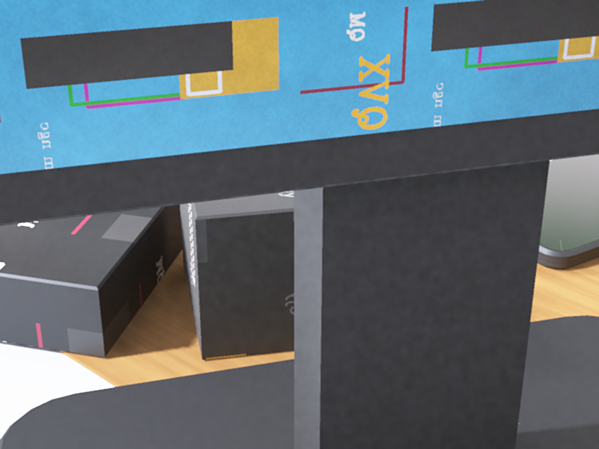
Input: I'd like to know the distance between the spot at pixel (290, 209) and the box seen at (82, 276). [centimetres] No need to be exact. Spell it out.
Output: Eight centimetres
Input: The box seen at (82, 276) is less than 30 centimetres from camera, true? Write 1 for yes and 0 for no.
Output: 0
Input: how far the spot at pixel (88, 224) from the spot at pixel (34, 209)
[centimetres] No need to be exact. Spell it out.
Output: Nineteen centimetres
Input: Which is further into the scene, the spot at pixel (280, 119) or the spot at pixel (421, 286)?
Output: The spot at pixel (421, 286)
Input: In the actual world, the spot at pixel (280, 119) is how far from the spot at pixel (421, 286)? [centimetres] No need to be exact. Spell it out.
Output: Six centimetres
Input: Which is at less depth: the spot at pixel (34, 209) or the spot at pixel (290, 209)?
Output: The spot at pixel (34, 209)
Input: delta depth the spot at pixel (88, 224) vs the spot at pixel (361, 32)? [centimetres] No need to be exact. Spell it out.
Output: Eighteen centimetres
Input: Give me the range from the camera to the spot at pixel (91, 49). [centimetres] No need to be exact. Spell it out.
Output: Twenty-one centimetres
